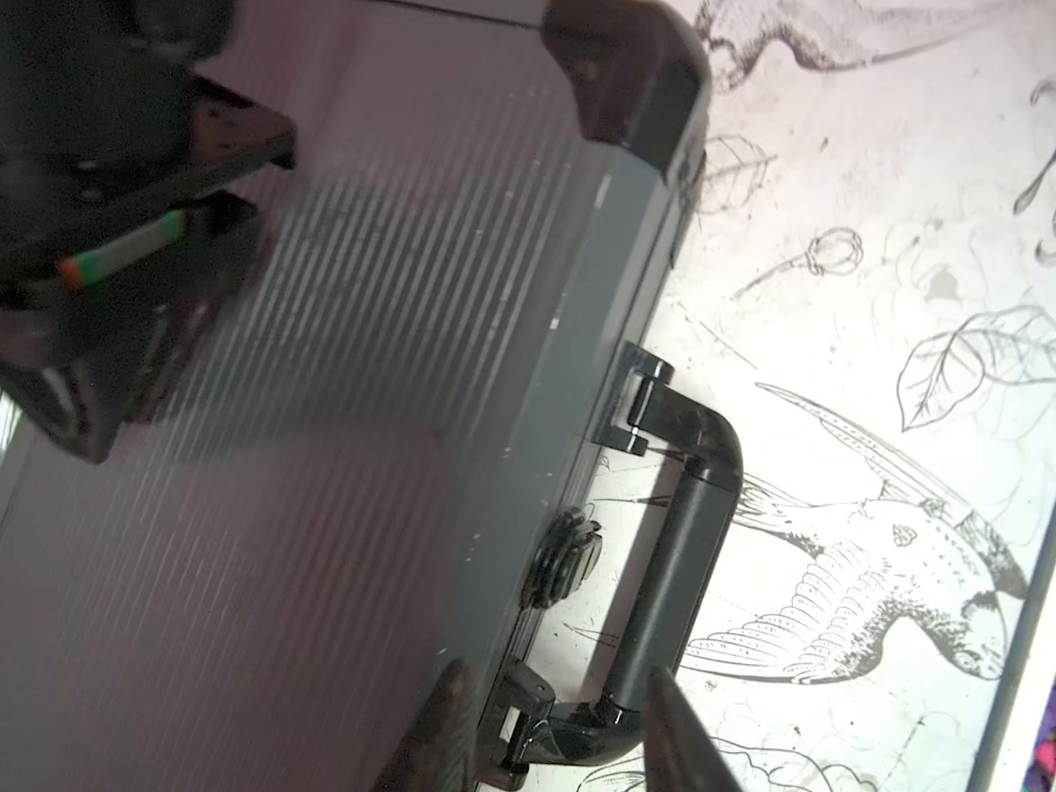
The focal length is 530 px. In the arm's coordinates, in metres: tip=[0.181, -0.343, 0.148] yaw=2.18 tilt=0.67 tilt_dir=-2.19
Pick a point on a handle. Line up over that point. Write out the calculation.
Handle: pixel (677, 553)
Spot straight below the gripper: (641, 570)
Error right in the picture ≈ 0.017 m
Error up in the picture ≈ 0.009 m
Picture right, in the arm's axes = (cos(yaw), sin(yaw)) = (cos(2.18), sin(2.18)) = (-0.572, 0.820)
Picture up, in the arm's axes = (-sin(yaw), cos(yaw)) = (-0.820, -0.572)
Move = error right × picture right + error up × picture up = 0.017 × (-0.572, 0.820) + 0.009 × (-0.820, -0.572) = (-0.017, 0.009) m
Target = tip + move = (0.181, -0.343) + (-0.017, 0.009) = (0.164, -0.334) m
Distance to move = √((-0.017)² + 0.009²) = 0.019 m
Lined up before the move (within 0.02 m)? 0.019 < 0.02, so yes
